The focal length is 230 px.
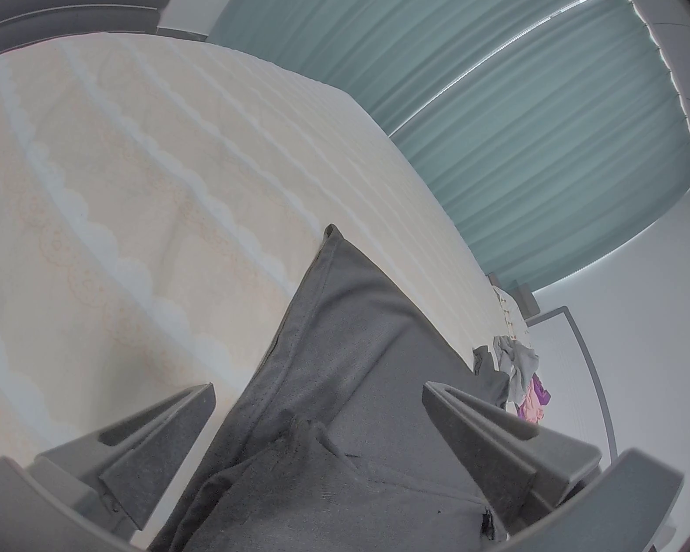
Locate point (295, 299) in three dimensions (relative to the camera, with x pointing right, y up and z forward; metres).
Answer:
(-0.037, -0.018, 0.169)

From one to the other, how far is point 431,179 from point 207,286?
1.639 metres

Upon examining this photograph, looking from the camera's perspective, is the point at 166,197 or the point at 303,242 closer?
the point at 166,197

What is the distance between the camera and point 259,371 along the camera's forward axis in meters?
0.123

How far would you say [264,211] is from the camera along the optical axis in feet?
0.598

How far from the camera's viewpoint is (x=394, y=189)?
1.773ft

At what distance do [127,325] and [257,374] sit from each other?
76 mm

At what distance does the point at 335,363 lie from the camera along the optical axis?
164 mm

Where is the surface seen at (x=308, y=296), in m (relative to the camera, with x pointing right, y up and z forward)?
(-0.029, -0.016, 0.177)

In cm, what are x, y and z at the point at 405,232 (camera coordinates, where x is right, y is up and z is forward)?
(11.9, 8.4, 43.7)

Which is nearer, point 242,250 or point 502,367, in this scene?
point 242,250

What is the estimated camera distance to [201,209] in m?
0.135

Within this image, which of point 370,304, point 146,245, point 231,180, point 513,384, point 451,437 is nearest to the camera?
point 451,437

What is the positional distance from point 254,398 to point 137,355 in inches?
2.61

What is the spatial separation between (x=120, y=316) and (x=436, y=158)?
5.498ft

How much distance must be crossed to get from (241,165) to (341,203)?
0.471 ft

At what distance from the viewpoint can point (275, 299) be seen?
15.6 cm

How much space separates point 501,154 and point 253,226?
169.9 cm

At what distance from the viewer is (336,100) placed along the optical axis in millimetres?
676

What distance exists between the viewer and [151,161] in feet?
0.384

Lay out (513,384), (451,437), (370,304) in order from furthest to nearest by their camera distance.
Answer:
(513,384), (370,304), (451,437)

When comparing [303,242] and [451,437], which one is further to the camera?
[303,242]

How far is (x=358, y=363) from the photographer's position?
178mm
